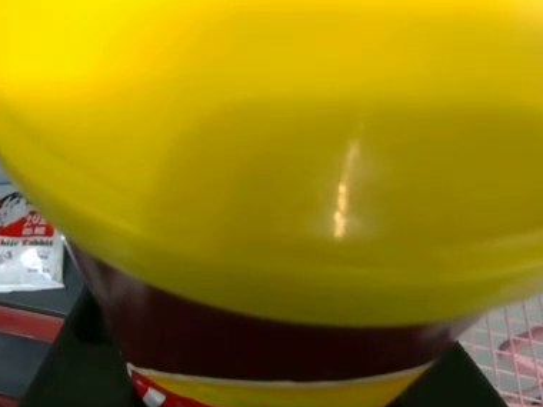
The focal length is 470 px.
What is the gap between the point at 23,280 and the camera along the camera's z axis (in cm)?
59.5

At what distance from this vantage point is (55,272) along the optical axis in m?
0.607

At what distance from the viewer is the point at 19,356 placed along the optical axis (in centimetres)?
90.9

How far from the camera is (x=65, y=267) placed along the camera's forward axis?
2.051 ft

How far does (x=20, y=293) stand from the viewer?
596 millimetres

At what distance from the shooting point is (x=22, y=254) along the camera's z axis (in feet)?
1.977

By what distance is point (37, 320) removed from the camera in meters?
0.591
